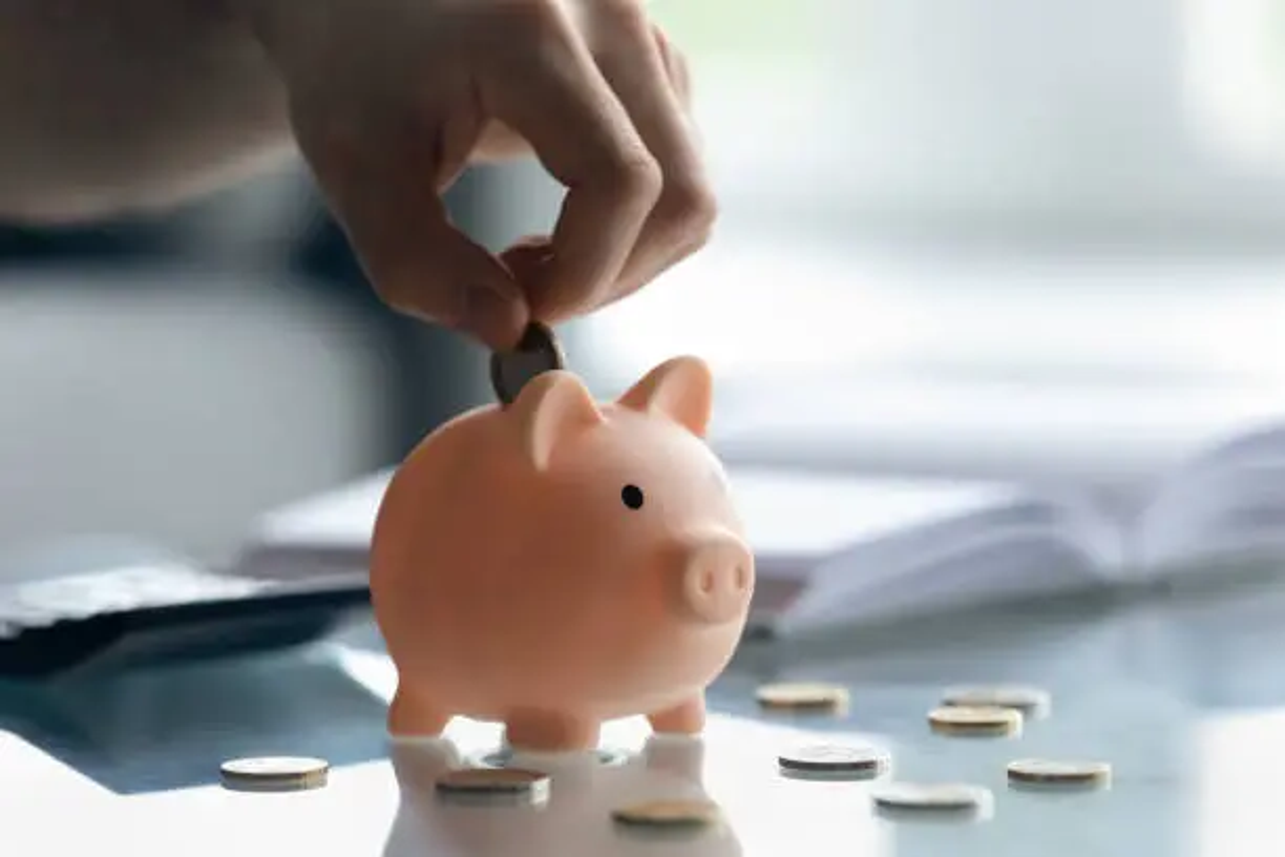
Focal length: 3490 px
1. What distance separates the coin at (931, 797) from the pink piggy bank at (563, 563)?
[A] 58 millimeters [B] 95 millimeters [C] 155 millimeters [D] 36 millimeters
B
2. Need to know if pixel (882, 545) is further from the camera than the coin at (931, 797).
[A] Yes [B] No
A
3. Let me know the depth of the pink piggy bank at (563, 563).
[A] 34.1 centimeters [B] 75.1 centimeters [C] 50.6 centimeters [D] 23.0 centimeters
B
